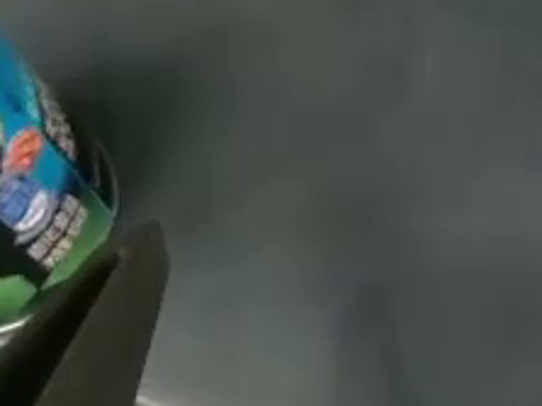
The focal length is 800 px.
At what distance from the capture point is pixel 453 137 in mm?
210

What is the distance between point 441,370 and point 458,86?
80 mm

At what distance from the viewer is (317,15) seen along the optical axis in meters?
0.236

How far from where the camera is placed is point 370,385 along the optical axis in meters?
0.183

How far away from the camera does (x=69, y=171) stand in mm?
189

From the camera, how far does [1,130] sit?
0.164m

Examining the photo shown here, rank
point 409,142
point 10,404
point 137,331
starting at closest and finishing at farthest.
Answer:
point 10,404 → point 137,331 → point 409,142

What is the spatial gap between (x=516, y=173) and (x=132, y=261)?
0.392 feet

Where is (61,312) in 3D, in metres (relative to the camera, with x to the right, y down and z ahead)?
(-0.026, 0.014, 0.106)

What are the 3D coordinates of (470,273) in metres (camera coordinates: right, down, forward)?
(0.050, 0.017, 0.192)

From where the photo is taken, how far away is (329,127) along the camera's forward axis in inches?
8.57

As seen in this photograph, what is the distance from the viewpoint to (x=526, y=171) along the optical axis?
202 millimetres

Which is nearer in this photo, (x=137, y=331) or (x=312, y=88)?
(x=137, y=331)

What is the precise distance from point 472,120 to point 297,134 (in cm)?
4.7

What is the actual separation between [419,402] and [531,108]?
86mm

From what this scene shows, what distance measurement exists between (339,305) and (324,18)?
8.8cm

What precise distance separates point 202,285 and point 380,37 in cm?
8.6

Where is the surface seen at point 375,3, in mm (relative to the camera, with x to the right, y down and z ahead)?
(31, -57, 234)

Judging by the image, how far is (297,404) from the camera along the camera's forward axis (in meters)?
0.184

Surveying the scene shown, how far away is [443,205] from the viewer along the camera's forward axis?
0.201 m

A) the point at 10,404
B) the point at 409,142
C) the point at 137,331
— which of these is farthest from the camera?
the point at 409,142
